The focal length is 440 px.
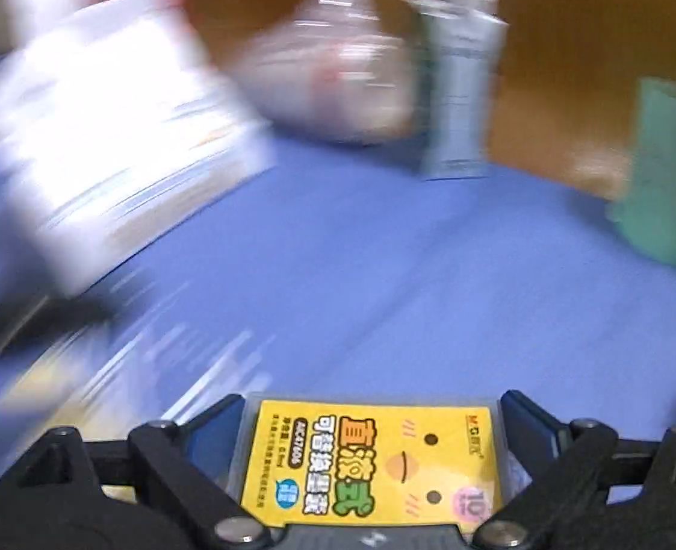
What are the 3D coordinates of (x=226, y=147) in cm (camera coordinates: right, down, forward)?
(-6.5, -7.3, 24.5)

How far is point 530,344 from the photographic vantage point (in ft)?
0.565

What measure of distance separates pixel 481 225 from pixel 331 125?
5.32 inches

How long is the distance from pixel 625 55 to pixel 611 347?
232mm

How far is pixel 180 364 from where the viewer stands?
0.173 metres

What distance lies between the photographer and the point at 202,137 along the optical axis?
9.40 inches

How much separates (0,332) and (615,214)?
14.50 inches

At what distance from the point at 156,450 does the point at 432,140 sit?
0.805ft

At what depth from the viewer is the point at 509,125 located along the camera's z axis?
32.4 cm

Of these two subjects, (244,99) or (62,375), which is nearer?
(62,375)

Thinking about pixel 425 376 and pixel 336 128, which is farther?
pixel 336 128

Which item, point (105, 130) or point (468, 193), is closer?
point (105, 130)

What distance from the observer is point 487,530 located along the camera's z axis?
5.3 centimetres

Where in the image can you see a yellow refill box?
(371,462)

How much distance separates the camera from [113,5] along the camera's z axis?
0.632 feet

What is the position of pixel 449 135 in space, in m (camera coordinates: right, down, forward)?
(0.068, -0.087, 0.263)

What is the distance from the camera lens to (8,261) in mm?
243

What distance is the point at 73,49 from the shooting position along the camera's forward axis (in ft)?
0.597
